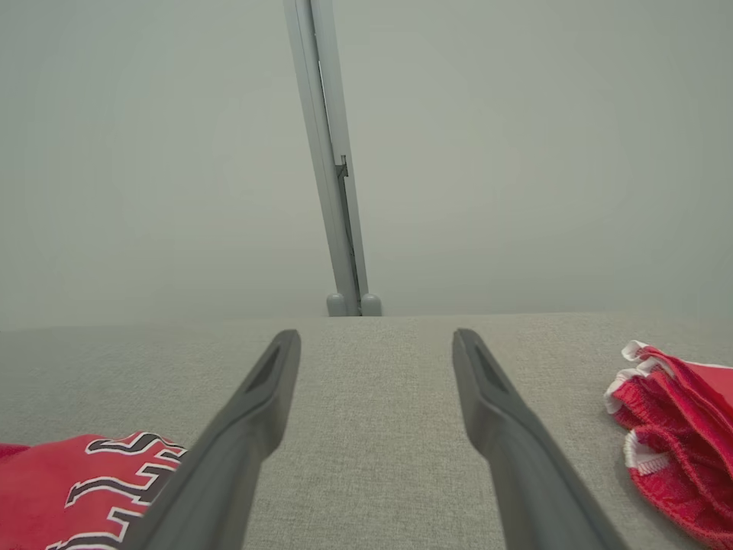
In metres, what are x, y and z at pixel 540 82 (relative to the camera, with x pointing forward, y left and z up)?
(0.561, -0.250, 0.278)

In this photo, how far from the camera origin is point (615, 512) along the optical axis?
0.190 m

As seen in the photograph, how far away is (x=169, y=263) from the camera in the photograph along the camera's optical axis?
2.666 ft

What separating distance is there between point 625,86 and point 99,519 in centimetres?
73.5

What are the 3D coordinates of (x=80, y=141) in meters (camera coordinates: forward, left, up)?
(0.730, 0.550, 0.256)

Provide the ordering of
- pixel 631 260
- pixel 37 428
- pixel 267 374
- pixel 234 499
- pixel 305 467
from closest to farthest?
pixel 234 499
pixel 267 374
pixel 305 467
pixel 37 428
pixel 631 260

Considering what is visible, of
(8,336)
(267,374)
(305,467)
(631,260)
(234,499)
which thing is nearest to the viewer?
(234,499)

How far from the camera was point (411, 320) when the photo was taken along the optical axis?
1.358 feet

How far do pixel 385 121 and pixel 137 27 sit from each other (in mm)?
436

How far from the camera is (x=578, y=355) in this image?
12.65 inches

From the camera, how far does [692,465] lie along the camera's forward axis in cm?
18.8

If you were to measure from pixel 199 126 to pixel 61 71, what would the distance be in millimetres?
270

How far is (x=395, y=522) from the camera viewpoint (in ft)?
0.650

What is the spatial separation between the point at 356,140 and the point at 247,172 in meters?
0.213

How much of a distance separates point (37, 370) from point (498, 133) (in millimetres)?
685

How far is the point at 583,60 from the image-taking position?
54.0 cm

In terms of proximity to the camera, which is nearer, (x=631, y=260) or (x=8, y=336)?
(x=8, y=336)

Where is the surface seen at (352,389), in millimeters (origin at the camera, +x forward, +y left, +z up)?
(305, 13, -94)

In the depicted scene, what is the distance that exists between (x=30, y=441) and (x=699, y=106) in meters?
0.869

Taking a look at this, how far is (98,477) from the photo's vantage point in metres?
0.204

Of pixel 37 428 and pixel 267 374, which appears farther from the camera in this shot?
pixel 37 428

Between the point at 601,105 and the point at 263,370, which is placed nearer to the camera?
the point at 263,370

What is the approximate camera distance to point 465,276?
2.313ft
